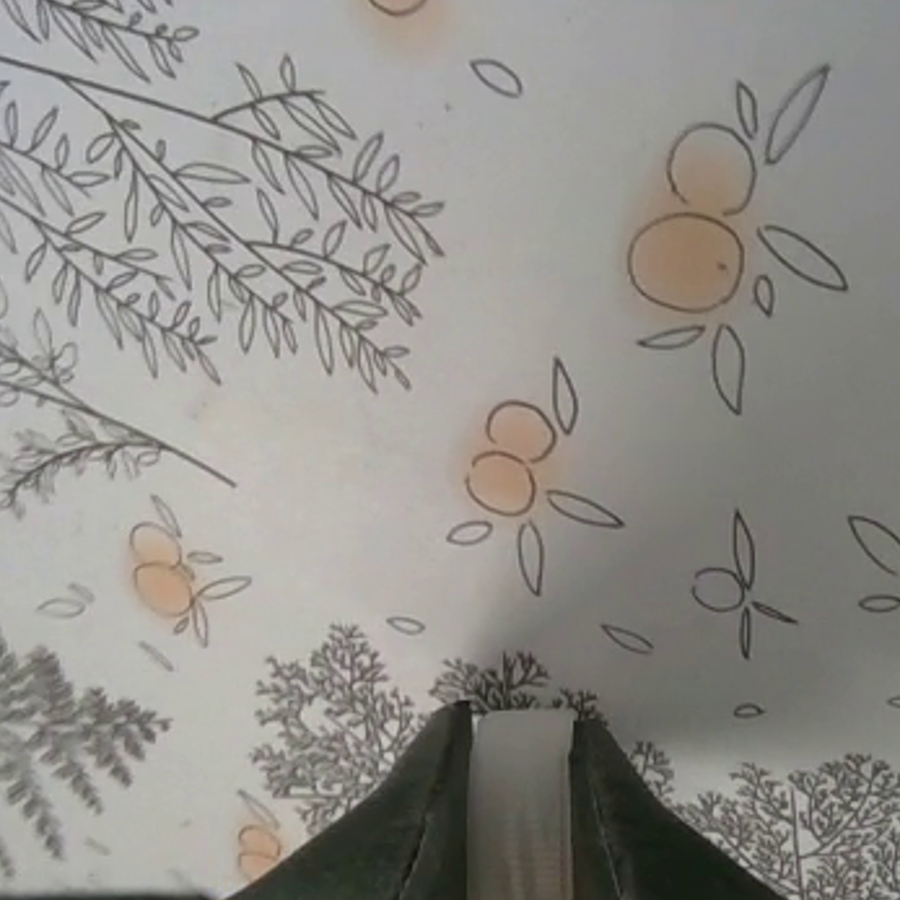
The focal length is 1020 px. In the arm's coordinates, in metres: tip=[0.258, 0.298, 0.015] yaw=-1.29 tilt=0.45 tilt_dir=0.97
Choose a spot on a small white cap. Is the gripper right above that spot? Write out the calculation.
Small white cap: at (522, 854)
Spot straight below the gripper: (522, 733)
Gap right in the picture ≈ 0.005 m
Gap up in the picture ≈ -0.010 m
Picture right, in the arm's axes = (cos(yaw), sin(yaw)) = (cos(-1.29), sin(-1.29)) = (0.277, -0.961)
Picture up, in the arm's axes = (-sin(yaw), cos(yaw)) = (0.961, 0.277)
Move = gap right × picture right + gap up × picture up = 0.005 × (0.277, -0.961) + (-0.010) × (0.961, 0.277) = (-0.008, -0.008) m
Goal = tip + move = (0.258, 0.298) + (-0.008, -0.008) = (0.250, 0.290) m
Length of the move = √((-0.008)² + (-0.008)²) = 0.011 m
Lined up (within 0.02 m)? 0.011 < 0.02, so yes
